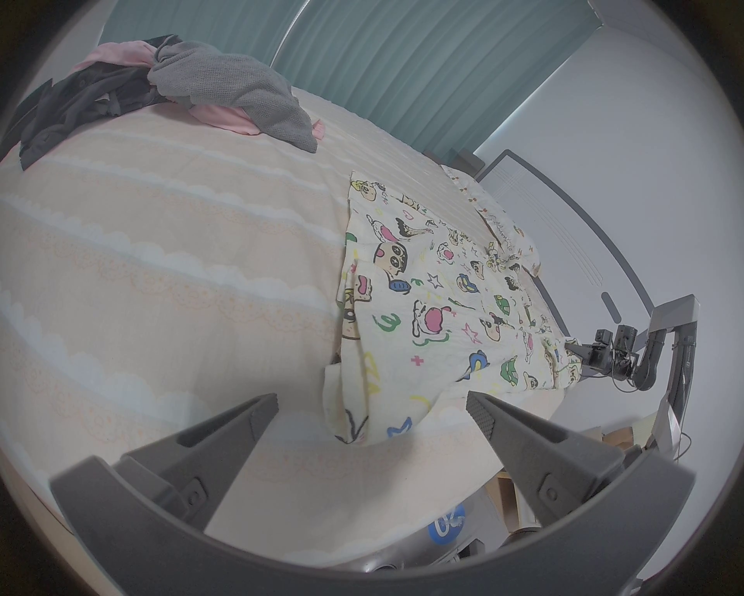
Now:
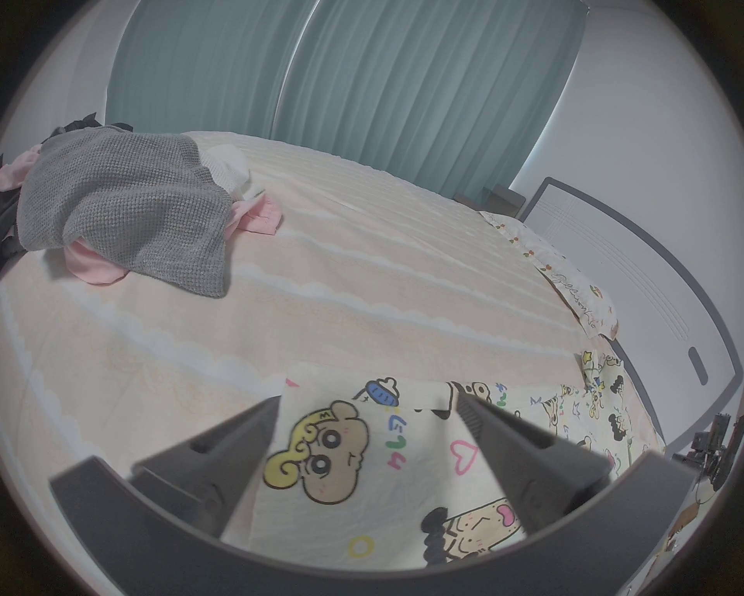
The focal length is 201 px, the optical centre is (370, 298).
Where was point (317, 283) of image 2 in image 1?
[349, 160]
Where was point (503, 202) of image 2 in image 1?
[466, 164]
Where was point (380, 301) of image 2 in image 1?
[374, 173]
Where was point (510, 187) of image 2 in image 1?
[474, 153]
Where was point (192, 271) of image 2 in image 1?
[304, 139]
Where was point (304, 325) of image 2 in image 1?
[349, 168]
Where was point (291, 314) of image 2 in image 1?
[344, 164]
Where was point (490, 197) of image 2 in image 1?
[456, 158]
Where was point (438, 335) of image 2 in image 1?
[398, 191]
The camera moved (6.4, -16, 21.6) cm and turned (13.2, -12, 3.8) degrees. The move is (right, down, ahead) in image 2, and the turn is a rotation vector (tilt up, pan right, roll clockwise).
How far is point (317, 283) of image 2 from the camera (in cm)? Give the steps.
Match in image 1: (349, 160)
Lens distortion: too large to triangulate
Depth by eye ≈ 16.1 cm
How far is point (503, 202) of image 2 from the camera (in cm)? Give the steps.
Match in image 1: (466, 164)
Lens distortion: too large to triangulate
Depth by eye ≈ 116.6 cm
